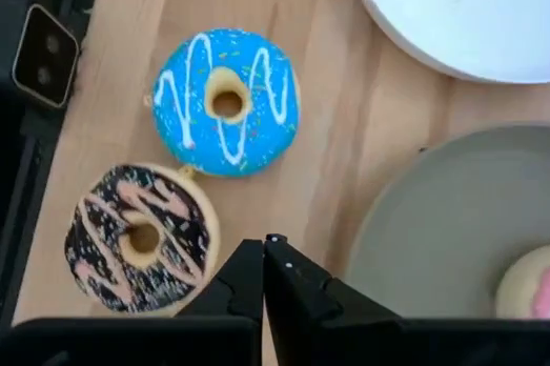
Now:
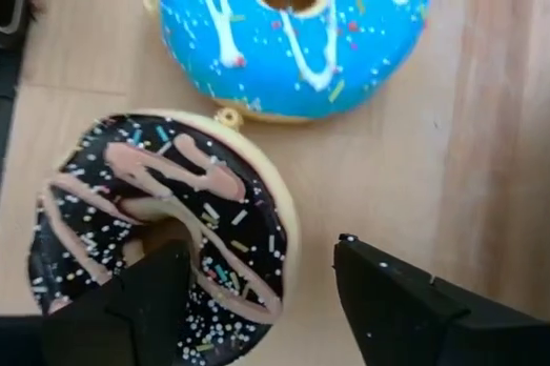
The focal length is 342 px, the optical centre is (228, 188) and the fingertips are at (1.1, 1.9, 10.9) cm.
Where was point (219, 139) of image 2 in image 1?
[178, 184]
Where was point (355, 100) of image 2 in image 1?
[255, 169]
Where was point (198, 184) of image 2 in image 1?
[164, 207]
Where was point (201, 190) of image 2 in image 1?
[165, 210]
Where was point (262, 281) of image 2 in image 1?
[193, 261]
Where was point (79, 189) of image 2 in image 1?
[100, 203]
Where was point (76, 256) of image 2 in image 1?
[93, 238]
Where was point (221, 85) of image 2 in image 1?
[182, 156]
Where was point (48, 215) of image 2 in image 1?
[81, 215]
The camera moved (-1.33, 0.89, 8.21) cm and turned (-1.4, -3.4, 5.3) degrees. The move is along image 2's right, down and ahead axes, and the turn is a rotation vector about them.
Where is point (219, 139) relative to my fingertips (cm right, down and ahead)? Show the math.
Match in image 1: (178, 184)
Lens distortion: small
With the camera's turn undone = (178, 184) rotated by (1.4, 3.4, -5.3) degrees = (198, 179)
Parallax in y = 179 − 139 = 40 px
Pixels from centre = 179 − 188 = -9 px
Depth = (focal length × move down − pixels from centre × move ahead) ÷ parallax = (342 × 0.89 − (-9) × 8.21) ÷ 40 = (304.38 − (-73.89)) ÷ 40 = 378.27 ÷ 40 = 9.5 cm
Right of the camera = (x − centre x) × depth ÷ focal length = (219 − 228) × 9.5 ÷ 342 = -0.2 cm
Down from the camera = (y − centre y) × depth ÷ focal length = (139 − 188) × 9.5 ÷ 342 = -1.4 cm
From the fingertips = (right, down, depth) − fingertips = (-0.2, -1.4, 9.5) − (1.1, 1.9, 10.9) = (-1.3, -3.3, -1.4) cm
Between the fingers? no
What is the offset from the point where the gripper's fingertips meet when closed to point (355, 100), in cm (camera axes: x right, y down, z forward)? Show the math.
Match in image 1: (255, 169)
Lens distortion: small
With the camera's turn undone = (255, 169) rotated by (1.4, 3.4, -5.3) degrees = (273, 157)
Parallax in x = 273 − 355 = -82 px
Pixels from centre = 273 − 228 = 45 px
Depth = (focal length × move right − pixels from centre × move ahead) ÷ parallax = (342 × (-1.33) − 45 × 8.21) ÷ (-82) = (-454.86 − 369.45) ÷ (-82) = -824.31 ÷ (-82) = 10.1 cm
Right of the camera = (x − centre x) × depth ÷ focal length = (355 − 228) × 10.1 ÷ 342 = 3.8 cm
Down from the camera = (y − centre y) × depth ÷ focal length = (100 − 188) × 10.1 ÷ 342 = -2.6 cm
From the fingertips = (right, down, depth) − fingertips = (3.8, -2.6, 10.1) − (1.1, 1.9, 10.9) = (2.7, -4.5, -0.8) cm
Between the fingers? no
